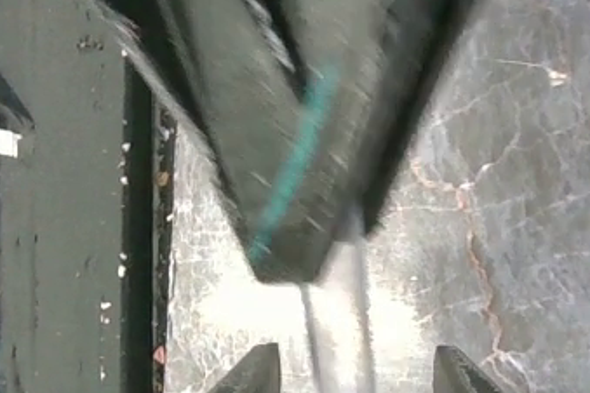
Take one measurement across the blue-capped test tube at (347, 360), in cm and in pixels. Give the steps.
Physical span ≈ 1.2 cm
Edge pixels: (312, 363), (372, 358)
Span in the image = √((372 − 312)² + (363 − 358)²) = 60 px
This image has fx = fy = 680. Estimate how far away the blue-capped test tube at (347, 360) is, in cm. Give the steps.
Distance = focal length × physical span / span in the image = 680 × 1.2 / 60 = 13.6 cm
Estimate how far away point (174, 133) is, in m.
0.234
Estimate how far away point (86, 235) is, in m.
0.247
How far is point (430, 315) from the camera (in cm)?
21.4
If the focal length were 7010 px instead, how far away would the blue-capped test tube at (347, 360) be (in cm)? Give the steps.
Distance = focal length × physical span / span in the image = 7010 × 1.2 / 60 = 140.2 cm
